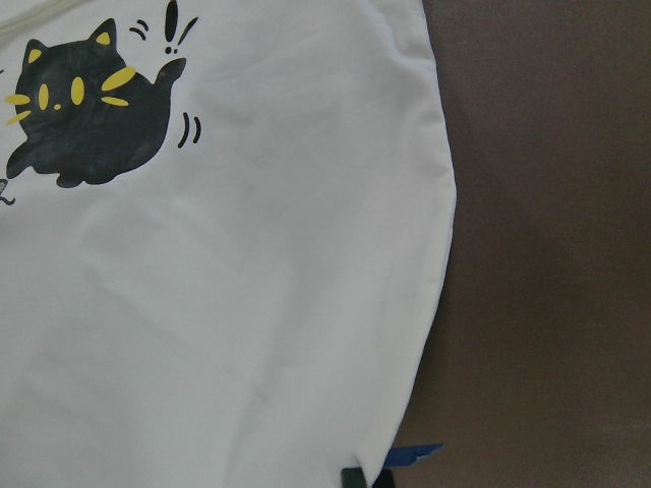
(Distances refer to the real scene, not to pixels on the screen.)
Quick check: how far is the spot at (x=73, y=48) from the spot at (x=376, y=132)?
~22.7 centimetres

Quick check: how far is the spot at (x=191, y=367) from the spot at (x=28, y=351)?
~12.1 centimetres

Quick check: how far is the spot at (x=466, y=93) from the spot at (x=164, y=129)?
~18.8 centimetres

depth of the spot at (x=164, y=129)
~30.5 centimetres

Which of the spot at (x=191, y=367) and the spot at (x=73, y=48) is at the greater distance from the camera?
the spot at (x=73, y=48)

Okay, the spot at (x=28, y=351) versus the spot at (x=466, y=93): which one's closer to the camera?
the spot at (x=466, y=93)

